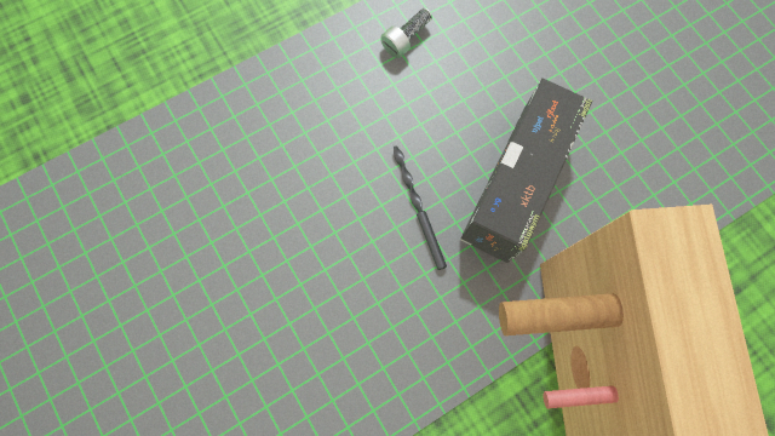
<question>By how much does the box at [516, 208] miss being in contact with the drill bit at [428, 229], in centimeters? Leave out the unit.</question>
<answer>1.1</answer>
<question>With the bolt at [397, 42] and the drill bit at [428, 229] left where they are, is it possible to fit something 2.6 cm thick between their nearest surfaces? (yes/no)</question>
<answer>yes</answer>
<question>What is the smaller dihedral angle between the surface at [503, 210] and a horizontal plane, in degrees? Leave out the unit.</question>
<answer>0</answer>
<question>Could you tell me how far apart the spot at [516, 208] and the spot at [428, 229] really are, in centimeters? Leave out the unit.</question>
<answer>4.7</answer>
